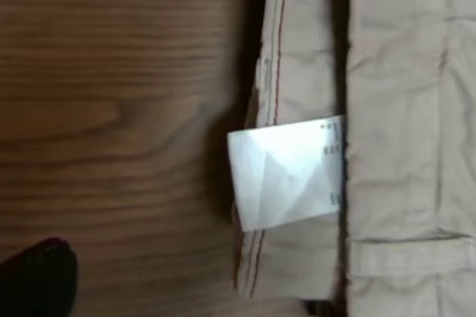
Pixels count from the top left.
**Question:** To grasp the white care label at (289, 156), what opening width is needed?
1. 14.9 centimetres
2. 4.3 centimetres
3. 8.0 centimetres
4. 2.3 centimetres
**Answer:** 2.

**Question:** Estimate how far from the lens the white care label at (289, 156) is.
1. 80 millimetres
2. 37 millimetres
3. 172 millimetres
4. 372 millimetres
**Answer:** 3.

